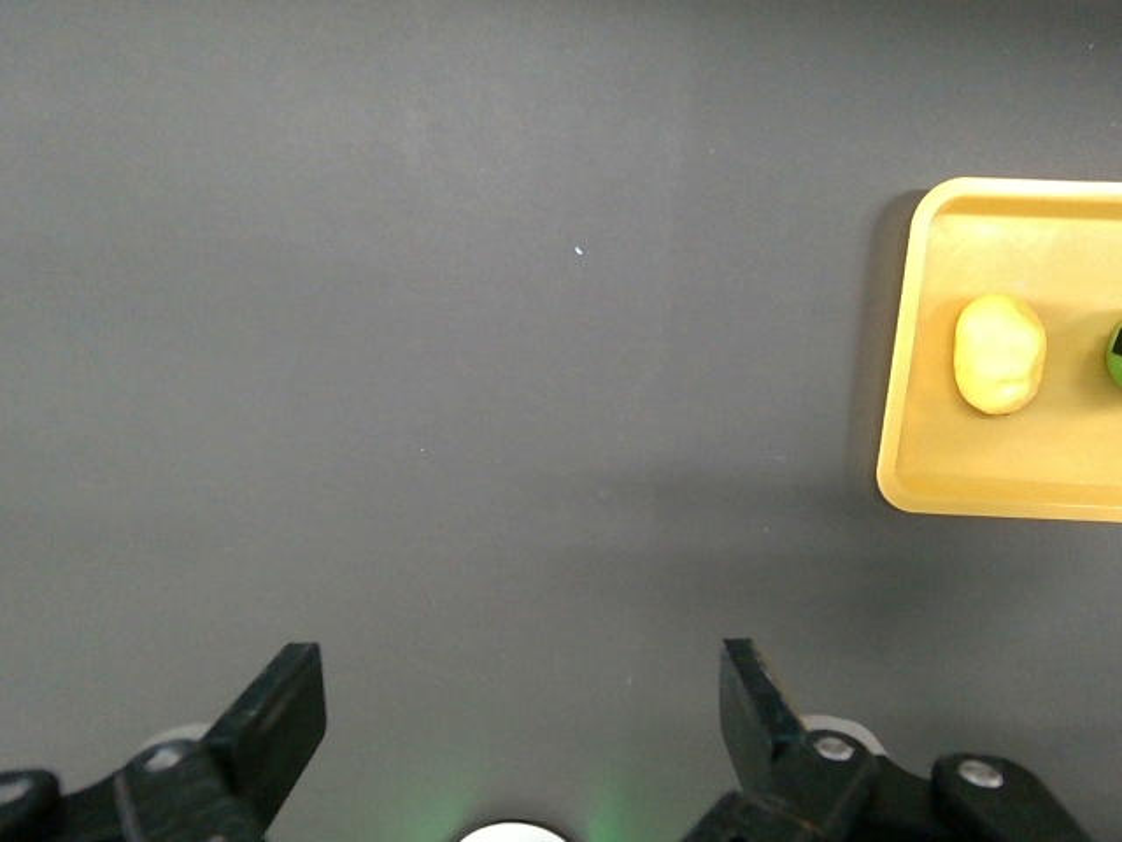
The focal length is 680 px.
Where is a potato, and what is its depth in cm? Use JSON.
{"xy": [1000, 332], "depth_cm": 50.2}
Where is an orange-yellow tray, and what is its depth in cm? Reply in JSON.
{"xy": [1035, 241], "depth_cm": 53.7}
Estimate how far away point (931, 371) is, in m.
0.56
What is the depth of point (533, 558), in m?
0.61
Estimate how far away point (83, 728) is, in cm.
66.8
